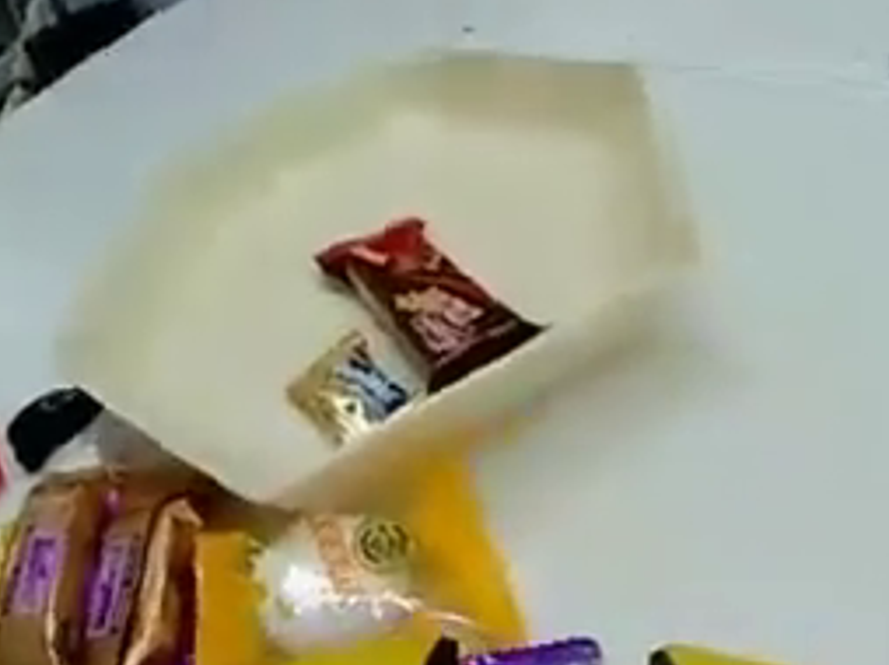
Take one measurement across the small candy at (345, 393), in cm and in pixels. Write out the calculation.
Real size ≈ 2.4 cm
Edge pixels: (313, 421), (381, 365)
Apparent size = √((381 - 313)² + (421 - 365)²) = 88 px
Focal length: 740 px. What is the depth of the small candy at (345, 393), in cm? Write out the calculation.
Depth = focal length · real size / apparent size = 740 · 2.4 / 88 = 20.2 cm
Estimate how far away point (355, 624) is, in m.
0.14
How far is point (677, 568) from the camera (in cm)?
15.3
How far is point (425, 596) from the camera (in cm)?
14.7
